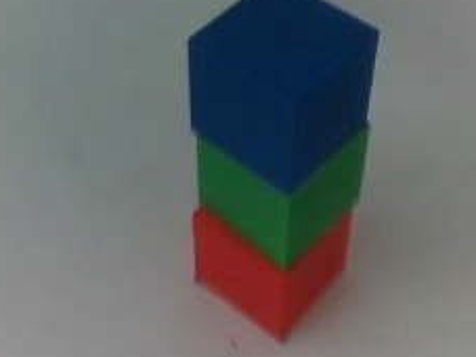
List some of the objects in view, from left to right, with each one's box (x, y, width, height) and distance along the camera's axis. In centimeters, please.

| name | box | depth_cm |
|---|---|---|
| red cube | [193, 208, 159, 132] | 39.7 |
| green cube | [197, 126, 172, 143] | 36.5 |

